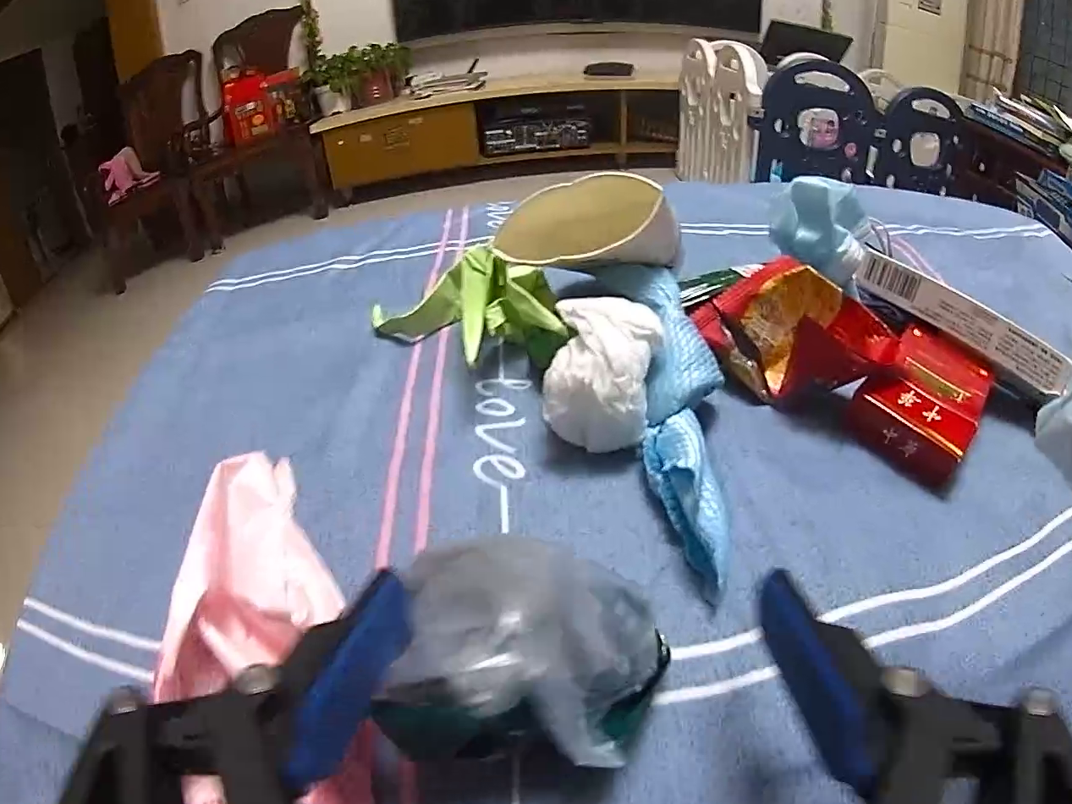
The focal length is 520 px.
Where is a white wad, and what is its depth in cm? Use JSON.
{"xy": [601, 382], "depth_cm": 18.2}
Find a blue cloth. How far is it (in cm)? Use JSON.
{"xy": [686, 488], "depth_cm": 16.9}
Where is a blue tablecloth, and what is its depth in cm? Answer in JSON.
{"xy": [813, 784], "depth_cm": 11.0}
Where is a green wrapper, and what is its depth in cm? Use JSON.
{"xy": [492, 302], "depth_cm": 23.7}
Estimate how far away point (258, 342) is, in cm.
28.1
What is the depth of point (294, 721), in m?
0.063
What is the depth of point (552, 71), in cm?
194.4
